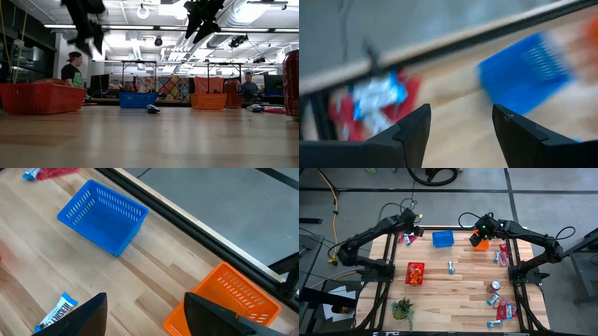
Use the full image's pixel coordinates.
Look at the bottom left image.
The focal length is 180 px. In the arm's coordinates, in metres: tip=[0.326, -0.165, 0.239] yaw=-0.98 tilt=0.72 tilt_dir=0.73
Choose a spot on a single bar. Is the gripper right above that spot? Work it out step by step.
Single bar: at (55, 313)
Where the gripper would land: (153, 324)
Gap right in the picture ~ -0.185 m
Gap up in the picture ~ 0.018 m
Picture right, in the arm's axes = (cos(yaw), sin(yaw)) = (cos(-0.98), sin(-0.98)) = (0.557, -0.830)
Picture up, in the arm's axes = (-sin(yaw), cos(yaw)) = (0.830, 0.557)
Move = gap right * picture right + gap up * picture up = -0.185 * (0.557, -0.830) + 0.018 * (0.830, 0.557) = (-0.088, 0.164) m
New position = tip + move = (0.326, -0.165) + (-0.088, 0.164) = (0.238, -0.001) m
Distance to move = sqrt((-0.088)**2 + 0.164**2) = 0.186 m
Lined up (within 0.02 m)? 0.186 >= 0.02, so no
